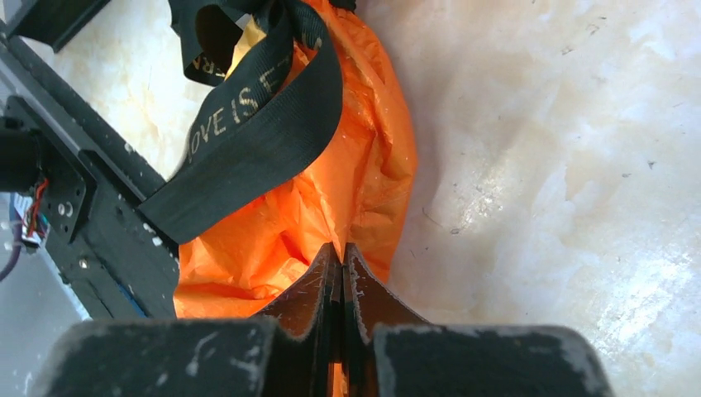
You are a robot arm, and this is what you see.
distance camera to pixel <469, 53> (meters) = 0.16
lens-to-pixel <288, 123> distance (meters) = 0.12
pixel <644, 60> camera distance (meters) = 0.13
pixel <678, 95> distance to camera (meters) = 0.13
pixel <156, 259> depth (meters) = 0.28
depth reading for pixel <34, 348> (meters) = 0.37
